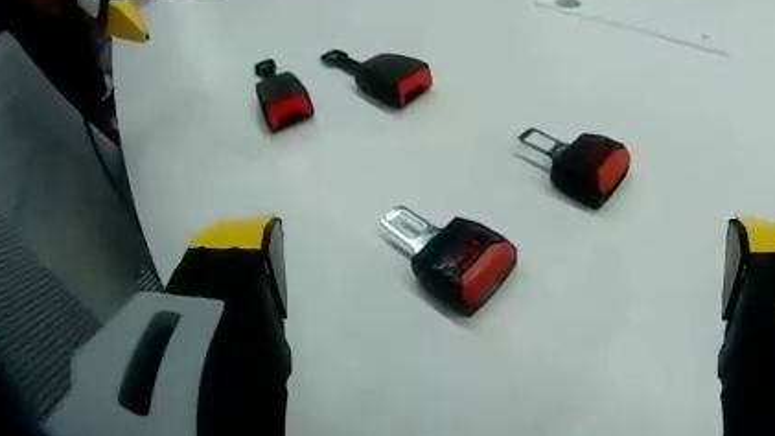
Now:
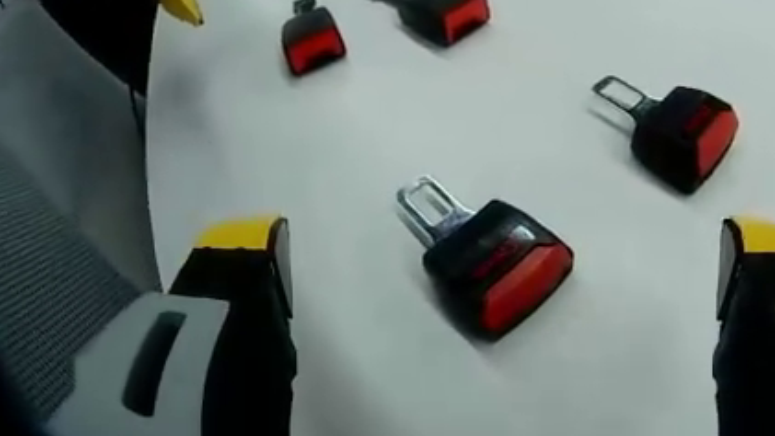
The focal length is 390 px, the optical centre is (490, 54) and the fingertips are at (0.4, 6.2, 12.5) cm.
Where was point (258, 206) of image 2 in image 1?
[253, 212]
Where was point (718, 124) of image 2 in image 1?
[614, 158]
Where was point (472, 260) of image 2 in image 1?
[448, 256]
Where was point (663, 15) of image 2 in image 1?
[573, 78]
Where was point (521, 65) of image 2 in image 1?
[461, 122]
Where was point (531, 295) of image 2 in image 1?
[492, 278]
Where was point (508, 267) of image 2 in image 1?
[475, 258]
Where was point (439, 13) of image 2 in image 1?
[392, 81]
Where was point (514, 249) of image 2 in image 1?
[477, 246]
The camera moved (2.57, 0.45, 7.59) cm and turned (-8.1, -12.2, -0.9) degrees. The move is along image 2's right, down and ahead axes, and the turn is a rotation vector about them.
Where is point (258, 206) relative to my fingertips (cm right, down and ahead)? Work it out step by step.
Same point in image 1: (253, 212)
Lens distortion: too large to triangulate
Estimated depth ~ 19.2 cm
Right of the camera ~ -14.0 cm
Down from the camera ~ 9.2 cm
Offset = (right, down, depth) - fingertips = (-14.0, 9.2, 19.2) - (0.4, 6.2, 12.5) = (-14.4, 3.0, 6.7) cm
Between the fingers? no
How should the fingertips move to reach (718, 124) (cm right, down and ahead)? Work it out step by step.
Same point in image 1: (614, 158)
Lens distortion: significant, but it mostly cancels in the depth
With the camera's turn undone = (614, 158) rotated by (8.1, 12.2, 0.9) degrees = (707, 110)
Shift in y = 110 - 124 = -14 px
Pixels from centre = 110 - 54 = 56 px
Depth = (focal length * move down - pixels from centre * move ahead) / shift = (390 * 0.45 - 56 * 7.59) / (-14) = (175.5 - 425.04) / (-14) = -249.54 / (-14) = 17.8 cm
Right of the camera ~ 12.0 cm
Down from the camera ~ 3.7 cm
Offset = (right, down, depth) - fingertips = (12.0, 3.7, 17.8) - (0.4, 6.2, 12.5) = (11.6, -2.5, 5.3) cm
Between the fingers? no
